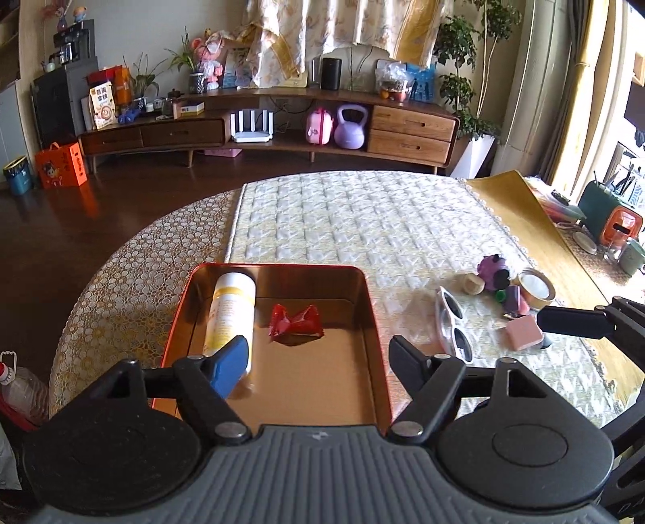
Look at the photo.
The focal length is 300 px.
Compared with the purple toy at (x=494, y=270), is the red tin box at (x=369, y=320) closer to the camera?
yes
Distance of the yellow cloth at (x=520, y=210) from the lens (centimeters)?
59.6
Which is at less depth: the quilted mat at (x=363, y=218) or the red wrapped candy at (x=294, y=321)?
red wrapped candy
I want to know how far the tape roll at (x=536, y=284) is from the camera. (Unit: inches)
14.8
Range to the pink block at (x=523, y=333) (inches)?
12.3
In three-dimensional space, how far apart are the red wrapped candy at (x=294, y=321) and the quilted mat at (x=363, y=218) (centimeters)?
26.1
